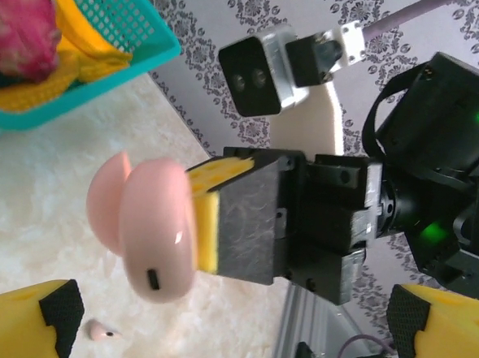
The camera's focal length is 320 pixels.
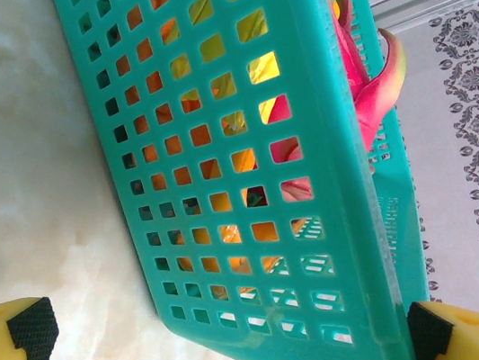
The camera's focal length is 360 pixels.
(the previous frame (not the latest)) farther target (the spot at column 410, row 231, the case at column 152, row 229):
spot at column 410, row 231
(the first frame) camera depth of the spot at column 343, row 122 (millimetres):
595
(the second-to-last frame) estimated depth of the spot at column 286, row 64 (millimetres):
154
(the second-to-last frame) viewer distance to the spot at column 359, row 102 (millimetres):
573
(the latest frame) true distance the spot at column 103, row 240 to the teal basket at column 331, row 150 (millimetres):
101
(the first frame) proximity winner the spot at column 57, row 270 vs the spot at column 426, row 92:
spot at column 426, row 92
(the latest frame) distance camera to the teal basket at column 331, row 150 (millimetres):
83
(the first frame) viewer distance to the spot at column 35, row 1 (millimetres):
288
